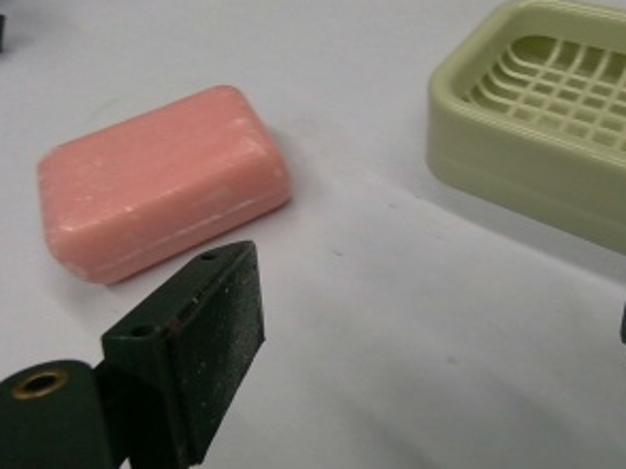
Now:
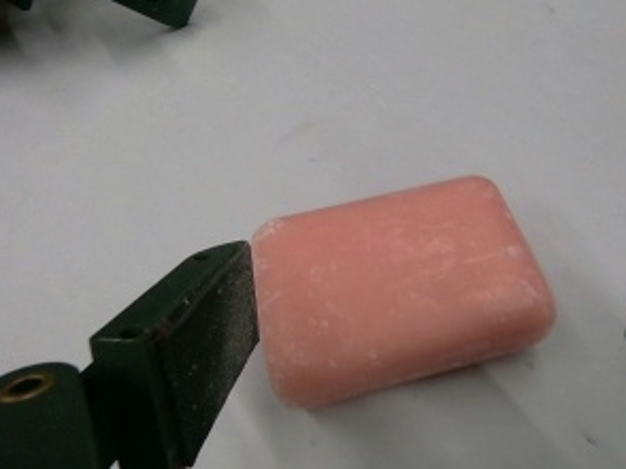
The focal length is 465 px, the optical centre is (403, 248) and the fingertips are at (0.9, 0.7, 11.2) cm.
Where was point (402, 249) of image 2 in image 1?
[153, 140]
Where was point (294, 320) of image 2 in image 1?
[64, 201]
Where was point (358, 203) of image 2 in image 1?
[124, 122]
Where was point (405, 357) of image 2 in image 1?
[157, 208]
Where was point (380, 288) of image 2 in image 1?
[134, 167]
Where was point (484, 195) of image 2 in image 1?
[224, 94]
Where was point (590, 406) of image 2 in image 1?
[337, 233]
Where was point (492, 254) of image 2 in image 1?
[225, 127]
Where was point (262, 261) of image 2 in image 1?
[41, 174]
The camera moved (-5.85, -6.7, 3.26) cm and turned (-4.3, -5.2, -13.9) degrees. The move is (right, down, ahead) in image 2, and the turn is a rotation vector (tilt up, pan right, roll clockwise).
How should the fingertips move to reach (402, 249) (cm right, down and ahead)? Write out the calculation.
In image 1: (153, 140)
Lens distortion: small
Corrected for the turn = (153, 140) rotated by (4.3, 5.2, 13.9) degrees = (236, 57)
Shift in y = 57 - 249 = -192 px
Pixels from centre = 57 - 248 = -191 px
Depth = (focal length * move down - pixels from centre * move ahead) / shift = (465 * (-6.7) - (-191) * 3.26) / (-192) = (-3115.5 - (-622.66)) / (-192) = -2492.84 / (-192) = 13.0 cm
Right of the camera = (x - centre x) * depth / focal length = (402 - 403) * 13.0 / 465 = 0.0 cm
Down from the camera = (y - centre y) * depth / focal length = (249 - 248) * 13.0 / 465 = 0.0 cm
Offset = (right, down, depth) - fingertips = (0.0, 0.0, 13.0) - (0.9, 0.7, 11.2) = (-0.9, -0.7, 1.8) cm
Between the fingers? no
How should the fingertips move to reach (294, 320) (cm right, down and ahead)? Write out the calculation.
In image 1: (64, 201)
Lens distortion: small
Corrected for the turn = (64, 201) rotated by (4.3, 5.2, 13.9) degrees = (144, 97)
Shift in y = 97 - 320 = -223 px
Pixels from centre = 97 - 248 = -151 px
Depth = (focal length * move down - pixels from centre * move ahead) / shift = (465 * (-6.7) - (-151) * 3.26) / (-223) = (-3115.5 - (-492.26)) / (-223) = -2623.24 / (-223) = 11.8 cm
Right of the camera = (x - centre x) * depth / focal length = (294 - 403) * 11.8 / 465 = -2.8 cm
Down from the camera = (y - centre y) * depth / focal length = (320 - 248) * 11.8 / 465 = 1.8 cm
Offset = (right, down, depth) - fingertips = (-2.8, 1.8, 11.8) - (0.9, 0.7, 11.2) = (-3.7, 1.1, 0.6) cm
Between the fingers? maybe
